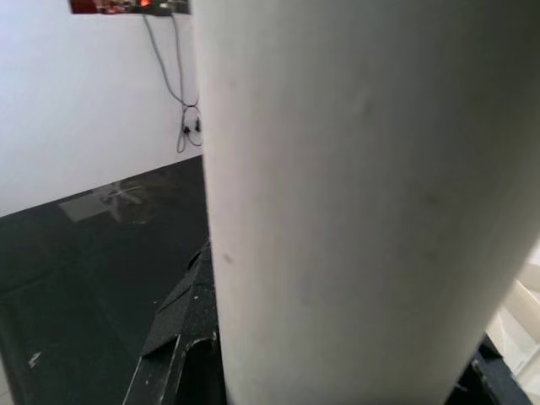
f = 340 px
(1) Tell me the distance from the viewpoint to the spot at (x=326, y=246). A rough figure will do.
Solution: I'd say 2 inches.
(2) Tell me the distance from the viewpoint to the spot at (x=267, y=198). A rough figure will do.
Solution: I'd say 2 inches.
(3) Tell me the distance from the viewpoint to the spot at (x=203, y=286). A rough figure will do.
Solution: I'd say 3 inches.
(4) Tell me the distance from the viewpoint to the spot at (x=90, y=218). A rough figure will do.
Solution: I'd say 19 inches.
